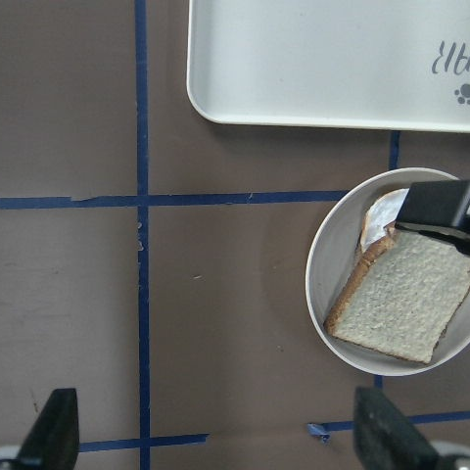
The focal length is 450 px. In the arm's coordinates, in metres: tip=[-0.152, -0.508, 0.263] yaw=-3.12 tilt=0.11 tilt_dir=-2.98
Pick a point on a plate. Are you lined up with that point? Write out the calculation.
Plate: at (321, 284)
Where the gripper would land: (161, 270)
Gap right in the picture ≈ 0.156 m
Gap up in the picture ≈ -0.019 m
Picture right, in the arm's axes = (cos(yaw), sin(yaw)) = (cos(-3.12), sin(-3.12)) = (-1.000, -0.022)
Picture up, in the arm's axes = (-sin(yaw), cos(yaw)) = (0.022, -1.000)
Move = gap right * picture right + gap up * picture up = 0.156 * (-1.000, -0.022) + (-0.019) * (0.022, -1.000) = (-0.156, 0.016) m
Target = tip + move = (-0.152, -0.508) + (-0.156, 0.016) = (-0.308, -0.492) m
Length of the move = sqrt((-0.156)^2 + 0.016^2) = 0.157 m
Lined up (within 0.02 m)? 0.157 >= 0.02, so no
